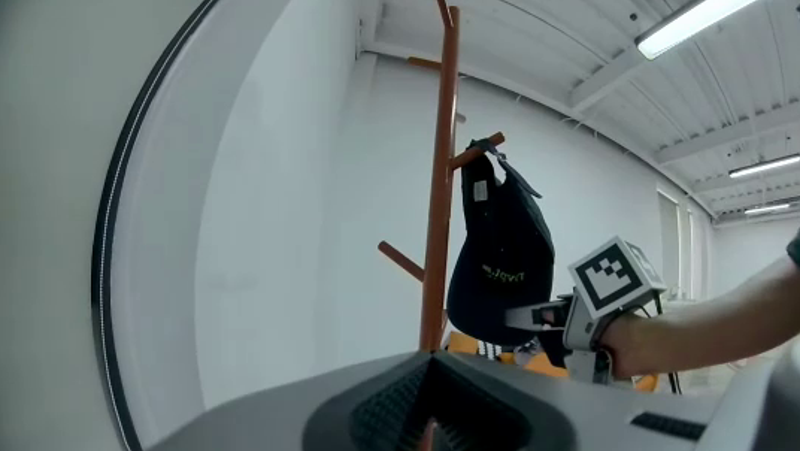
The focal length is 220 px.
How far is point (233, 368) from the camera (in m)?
0.361
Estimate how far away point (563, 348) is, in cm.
24.5
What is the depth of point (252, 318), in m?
0.471
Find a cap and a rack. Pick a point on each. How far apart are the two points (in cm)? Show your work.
Cap: at (497, 259), depth ≈ 31.2 cm
Rack: at (438, 191), depth ≈ 30.3 cm
Gap in the image plane ≈ 12.6 cm
Depth gap = 31.2 - 30.3 = 0.9 cm
Straight-line distance = sqrt(gap in the image plane^2 + depth gap^2) = sqrt(12.6^2 + 0.9^2) = 12.6 cm
